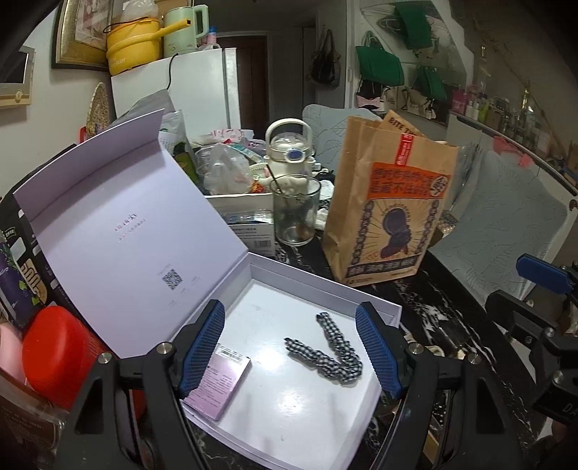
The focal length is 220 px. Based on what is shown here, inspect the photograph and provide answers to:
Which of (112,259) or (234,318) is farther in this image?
(234,318)

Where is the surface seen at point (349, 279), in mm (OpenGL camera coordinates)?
(90, -51, -312)

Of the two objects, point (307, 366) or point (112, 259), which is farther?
point (307, 366)

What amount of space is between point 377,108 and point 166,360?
2.035 m

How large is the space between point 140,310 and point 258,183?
1.045ft

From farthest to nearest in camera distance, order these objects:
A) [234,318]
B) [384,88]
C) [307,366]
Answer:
[384,88] → [234,318] → [307,366]

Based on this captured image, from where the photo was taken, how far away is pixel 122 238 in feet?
0.651

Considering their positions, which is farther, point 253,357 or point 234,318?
point 234,318

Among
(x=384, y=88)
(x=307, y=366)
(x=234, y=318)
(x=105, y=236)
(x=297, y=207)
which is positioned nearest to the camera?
(x=105, y=236)

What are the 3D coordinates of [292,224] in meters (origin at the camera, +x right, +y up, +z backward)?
(0.009, 0.036, -0.402)

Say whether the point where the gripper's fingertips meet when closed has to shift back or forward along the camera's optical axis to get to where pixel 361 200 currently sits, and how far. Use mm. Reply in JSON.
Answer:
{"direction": "forward", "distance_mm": 99}

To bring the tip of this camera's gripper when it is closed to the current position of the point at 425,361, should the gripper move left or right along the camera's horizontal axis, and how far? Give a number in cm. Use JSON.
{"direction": "right", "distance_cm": 5.1}

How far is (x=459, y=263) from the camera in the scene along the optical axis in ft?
2.122

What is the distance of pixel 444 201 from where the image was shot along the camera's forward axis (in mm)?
254

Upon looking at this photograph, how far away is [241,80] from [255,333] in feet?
12.487

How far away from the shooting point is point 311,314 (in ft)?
0.963

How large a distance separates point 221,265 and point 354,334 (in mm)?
196

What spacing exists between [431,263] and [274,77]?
3.595m

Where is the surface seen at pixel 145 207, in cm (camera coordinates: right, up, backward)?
(-17.2, 4.5, -22.7)

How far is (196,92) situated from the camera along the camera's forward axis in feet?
2.106

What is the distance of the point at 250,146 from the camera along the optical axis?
0.683m

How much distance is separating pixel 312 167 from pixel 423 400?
1.445 ft

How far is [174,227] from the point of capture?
245 mm

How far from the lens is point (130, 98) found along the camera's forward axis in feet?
1.734

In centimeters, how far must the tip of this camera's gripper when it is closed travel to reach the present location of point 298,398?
15.9

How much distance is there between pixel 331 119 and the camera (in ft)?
2.249

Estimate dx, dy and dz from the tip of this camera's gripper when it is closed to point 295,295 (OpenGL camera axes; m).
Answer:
(0.011, -0.038, -0.185)
